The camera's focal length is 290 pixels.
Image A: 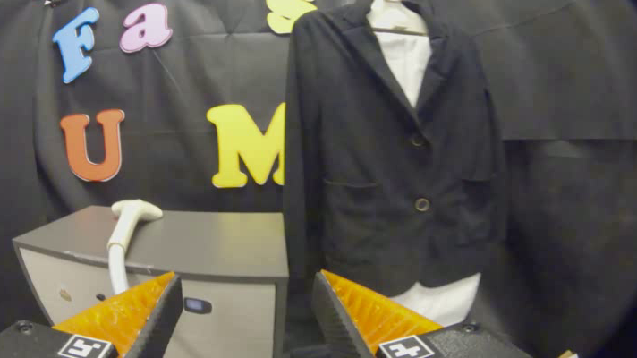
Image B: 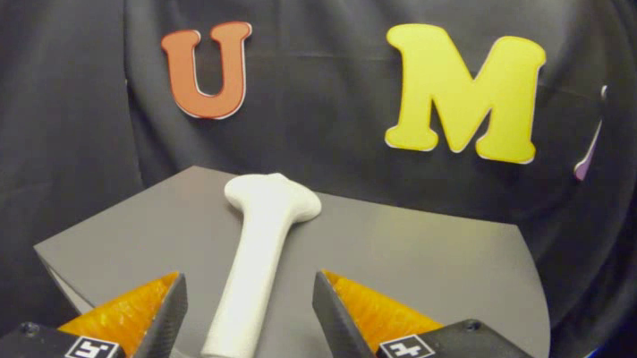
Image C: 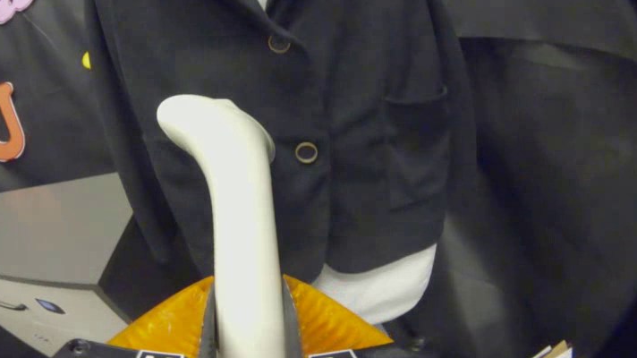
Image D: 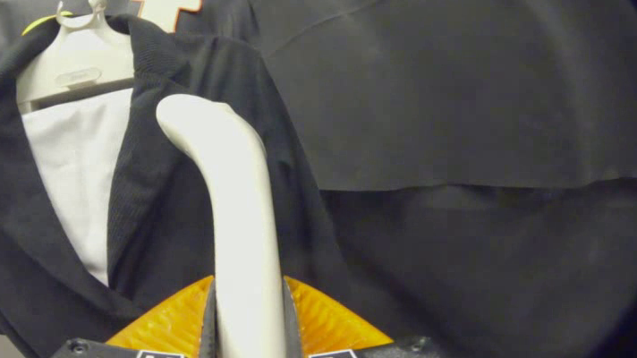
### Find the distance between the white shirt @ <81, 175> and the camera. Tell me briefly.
Looks like 17.4 cm.

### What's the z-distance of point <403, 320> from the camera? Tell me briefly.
Close to 61.8 cm.

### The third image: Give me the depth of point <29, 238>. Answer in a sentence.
Point <29, 238> sits about 26.9 cm away.

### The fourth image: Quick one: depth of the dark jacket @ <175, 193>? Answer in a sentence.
Its depth is about 20.9 cm.

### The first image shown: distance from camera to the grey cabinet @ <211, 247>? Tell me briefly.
Close to 45.2 cm.

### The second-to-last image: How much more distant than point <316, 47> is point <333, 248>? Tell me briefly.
Around 9.6 cm deeper.

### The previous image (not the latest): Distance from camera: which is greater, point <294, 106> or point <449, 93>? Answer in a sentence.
That's point <449, 93>.

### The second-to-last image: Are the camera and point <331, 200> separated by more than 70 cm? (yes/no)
no

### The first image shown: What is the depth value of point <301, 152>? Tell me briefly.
Somewhere near 51.1 cm.

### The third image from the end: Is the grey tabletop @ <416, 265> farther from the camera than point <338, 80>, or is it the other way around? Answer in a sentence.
It would be point <338, 80>.

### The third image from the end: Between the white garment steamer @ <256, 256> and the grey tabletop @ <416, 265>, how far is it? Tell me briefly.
Approximately 16.3 cm.

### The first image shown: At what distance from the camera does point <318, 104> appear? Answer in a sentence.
That's 49.6 cm.

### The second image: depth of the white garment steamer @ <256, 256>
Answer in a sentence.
The camera is 21.6 cm from the white garment steamer @ <256, 256>.

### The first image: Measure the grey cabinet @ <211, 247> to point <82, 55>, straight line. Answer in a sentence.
That's roughly 102.5 cm.

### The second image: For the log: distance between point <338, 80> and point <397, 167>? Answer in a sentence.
It comes to 26.2 cm.

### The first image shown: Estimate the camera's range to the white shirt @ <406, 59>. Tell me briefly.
About 49.5 cm.

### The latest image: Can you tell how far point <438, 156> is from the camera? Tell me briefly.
Roughly 41.7 cm.

